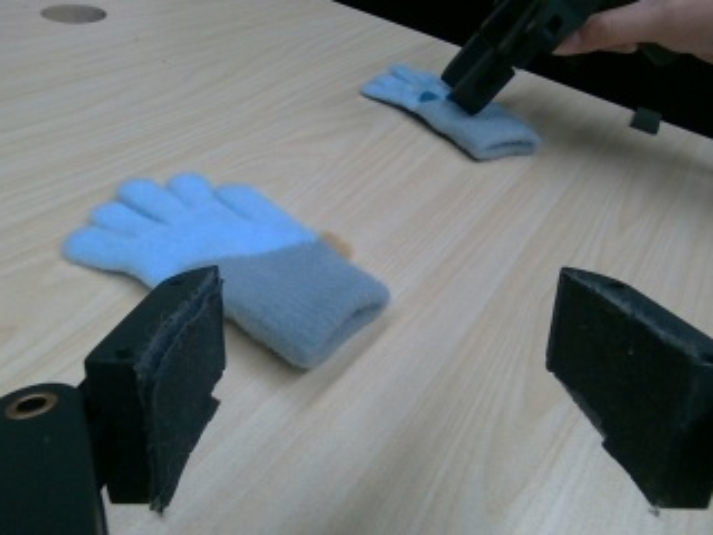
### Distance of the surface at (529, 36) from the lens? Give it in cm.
roughly 28.2 cm

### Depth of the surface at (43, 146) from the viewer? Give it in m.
roughly 0.255 m

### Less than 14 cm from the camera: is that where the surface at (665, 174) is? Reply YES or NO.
NO

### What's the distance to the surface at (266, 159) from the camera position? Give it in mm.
roughly 278 mm

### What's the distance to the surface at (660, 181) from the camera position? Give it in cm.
roughly 33.4 cm

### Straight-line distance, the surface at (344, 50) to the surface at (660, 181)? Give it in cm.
roughly 27.2 cm

